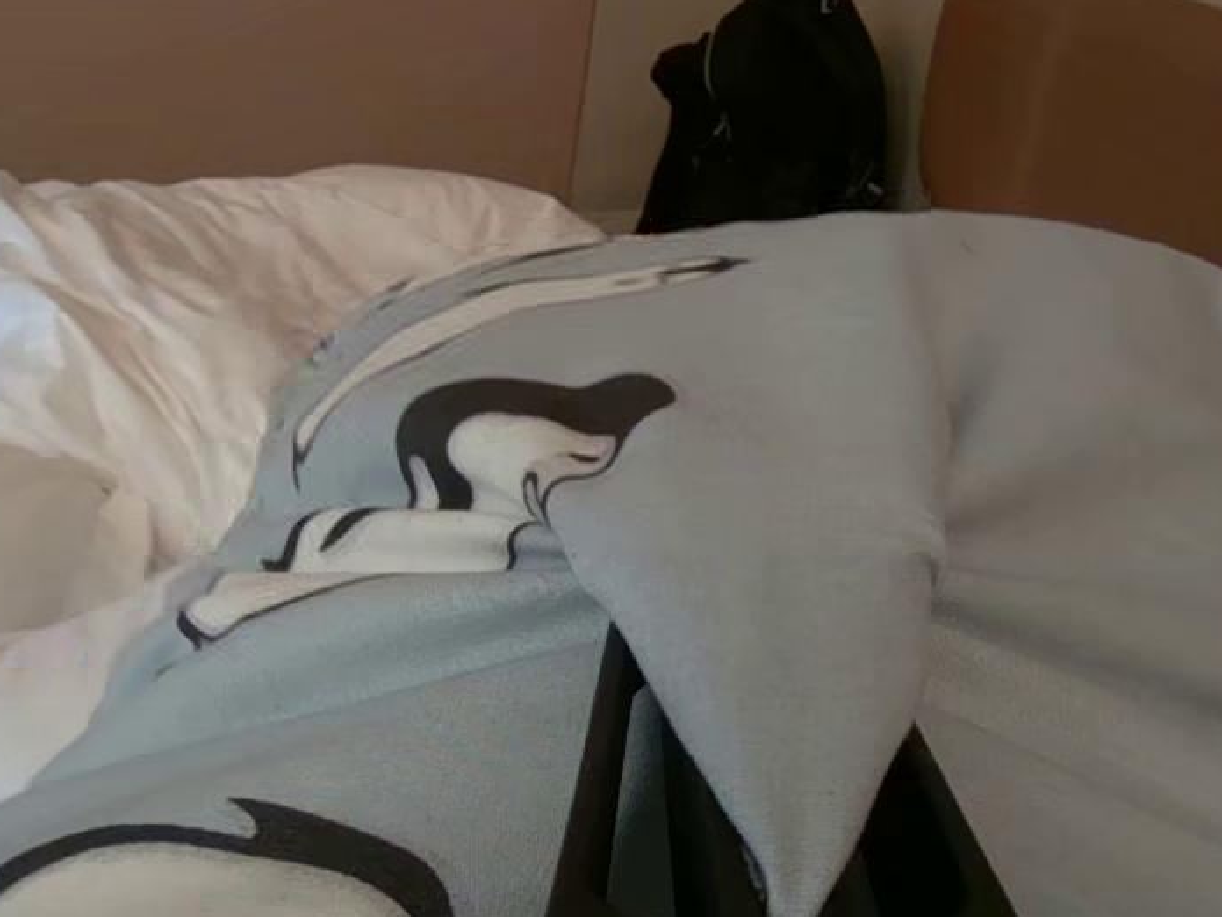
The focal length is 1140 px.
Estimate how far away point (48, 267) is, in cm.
103.2
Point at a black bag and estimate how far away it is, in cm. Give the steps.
Position in the image: (769, 86)
Opposite edges: (671, 116), (884, 93)
Apparent size = sqrt((884 - 671)^2 + (116 - 93)^2) = 214 px
True size: about 30.5 cm
Distance = focal length * true size / apparent size = 1140 * 30.5 / 214 = 162.5 cm
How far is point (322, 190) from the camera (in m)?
1.404
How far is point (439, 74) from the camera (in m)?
1.961
